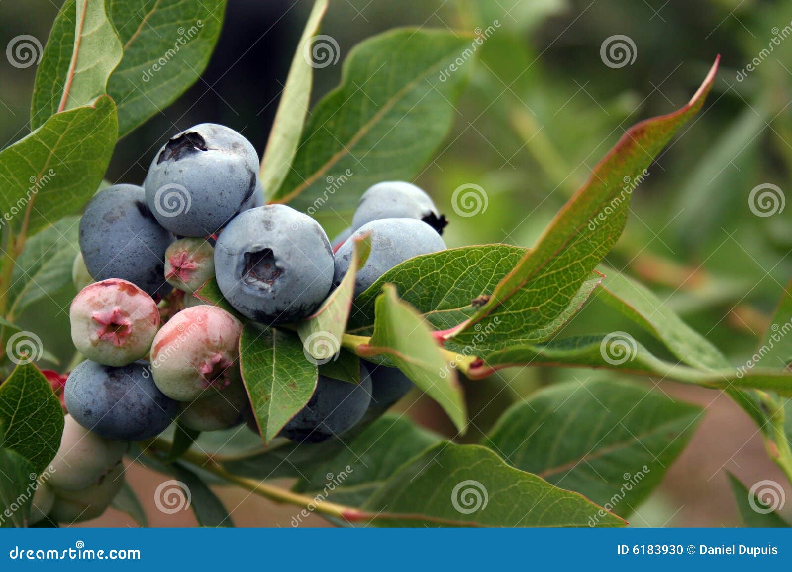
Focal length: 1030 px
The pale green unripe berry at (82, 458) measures 12 millimetres across.
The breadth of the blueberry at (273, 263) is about 16 millimetres.
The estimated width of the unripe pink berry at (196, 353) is 11 millimetres.
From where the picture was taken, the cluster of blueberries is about 134 millimetres away.
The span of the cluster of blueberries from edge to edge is 45 millimetres.
